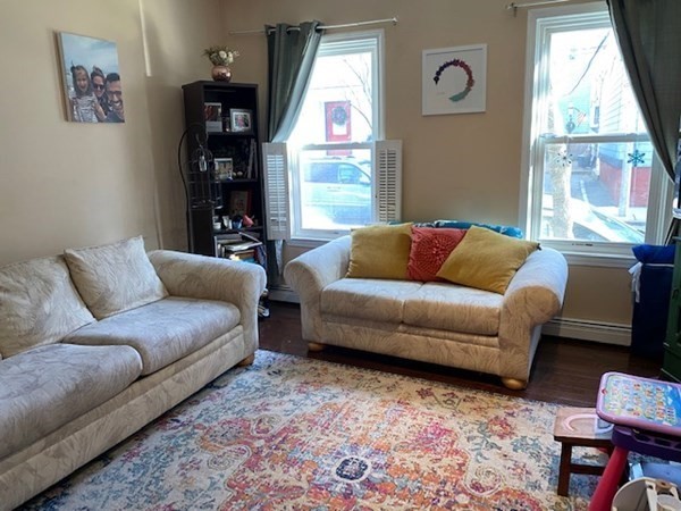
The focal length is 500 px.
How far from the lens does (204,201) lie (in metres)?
3.73

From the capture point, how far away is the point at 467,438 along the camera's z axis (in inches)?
89.2

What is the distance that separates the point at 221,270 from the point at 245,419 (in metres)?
0.93

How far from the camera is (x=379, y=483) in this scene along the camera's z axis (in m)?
1.99

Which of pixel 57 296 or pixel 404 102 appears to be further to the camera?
pixel 404 102

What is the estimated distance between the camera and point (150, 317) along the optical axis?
266 centimetres

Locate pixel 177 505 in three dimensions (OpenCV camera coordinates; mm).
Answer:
(-620, 953, 1896)

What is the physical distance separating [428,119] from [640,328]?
195 cm

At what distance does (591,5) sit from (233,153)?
107 inches

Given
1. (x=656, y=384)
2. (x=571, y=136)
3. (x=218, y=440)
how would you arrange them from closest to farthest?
(x=656, y=384) → (x=218, y=440) → (x=571, y=136)

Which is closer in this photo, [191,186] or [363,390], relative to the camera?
[363,390]

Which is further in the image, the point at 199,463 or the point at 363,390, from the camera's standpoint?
the point at 363,390

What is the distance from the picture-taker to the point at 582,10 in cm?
306

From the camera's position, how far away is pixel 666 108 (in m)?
2.88

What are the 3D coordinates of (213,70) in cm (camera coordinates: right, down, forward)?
(-95, -138, 372)

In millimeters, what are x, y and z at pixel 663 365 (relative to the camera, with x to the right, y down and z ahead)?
(1805, 612, 2783)

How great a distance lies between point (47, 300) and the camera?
8.01ft

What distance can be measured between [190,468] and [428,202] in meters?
2.43

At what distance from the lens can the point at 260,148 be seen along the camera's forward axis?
13.2 feet

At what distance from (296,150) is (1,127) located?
209 centimetres

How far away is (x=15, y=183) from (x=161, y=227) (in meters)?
1.14

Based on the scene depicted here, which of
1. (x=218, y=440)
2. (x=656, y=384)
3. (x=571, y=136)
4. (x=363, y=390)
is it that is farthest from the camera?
(x=571, y=136)

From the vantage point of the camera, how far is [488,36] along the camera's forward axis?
10.9ft
